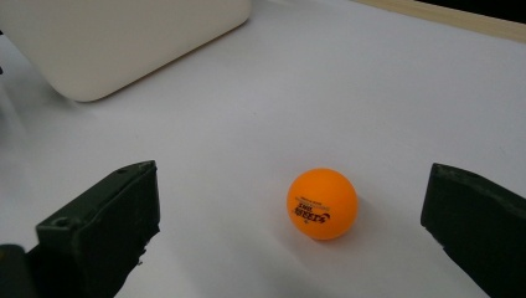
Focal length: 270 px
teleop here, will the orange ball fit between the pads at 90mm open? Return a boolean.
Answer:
True
